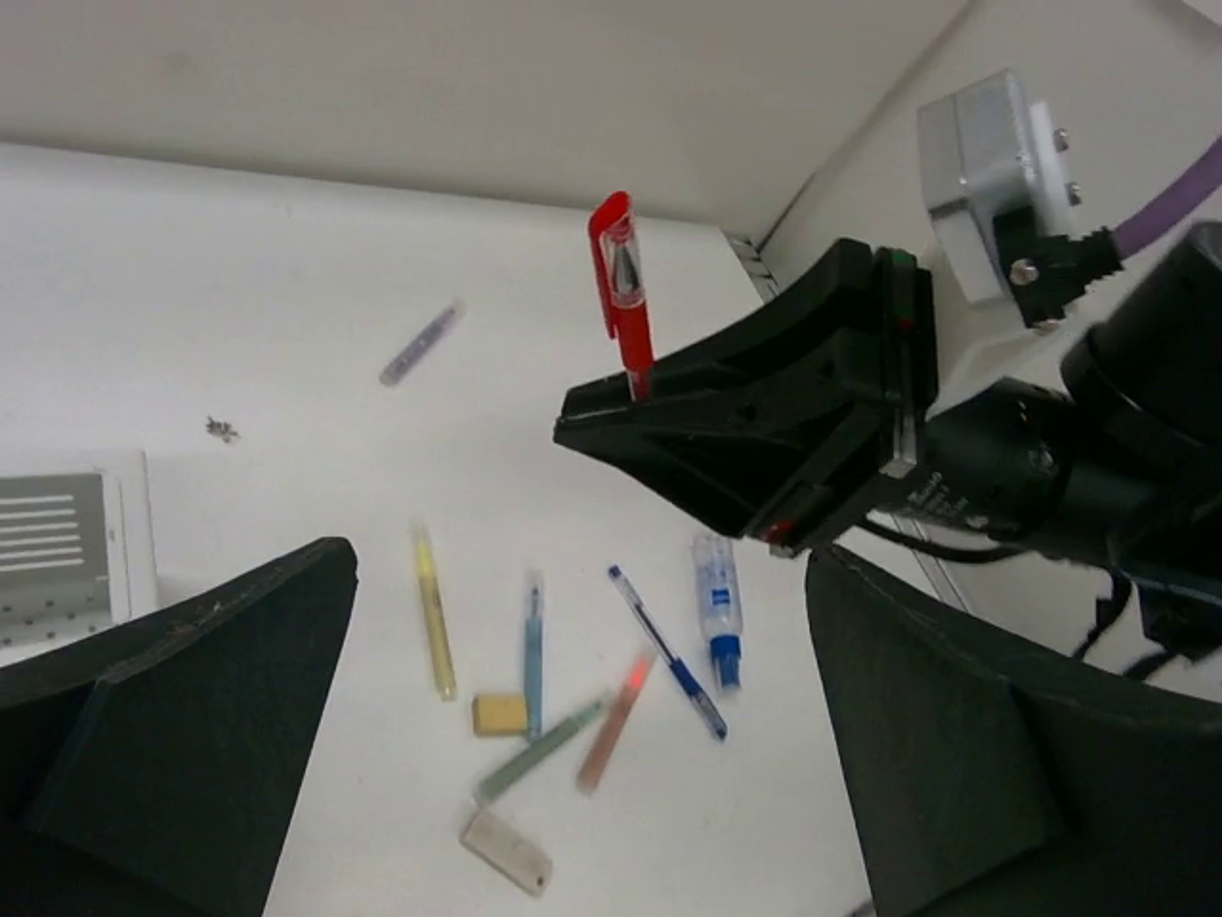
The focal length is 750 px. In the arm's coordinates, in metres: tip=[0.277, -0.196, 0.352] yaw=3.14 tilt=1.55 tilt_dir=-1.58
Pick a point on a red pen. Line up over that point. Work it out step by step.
Red pen: pixel (613, 230)
Going straight down, the gripper lands at: (297, 859)
Offset right in the image: about 0.002 m
Offset up in the image: about 0.095 m
Image right, in the arm's axes = (cos(yaw), sin(yaw)) = (cos(3.14), sin(3.14)) = (-1.000, 0.002)
Image up, in the arm's axes = (-sin(yaw), cos(yaw)) = (-0.002, -1.000)
Move = offset right * image right + offset up * image up = 0.002 * (-1.000, 0.002) + 0.095 * (-0.002, -1.000) = (-0.002, -0.095) m
Target = tip + move = (0.277, -0.196) + (-0.002, -0.095) = (0.275, -0.291) m
Distance to move = sqrt((-0.002)^2 + (-0.095)^2) = 0.095 m
Lined up before the move (within 0.02 m)? 0.095 >= 0.02, so no
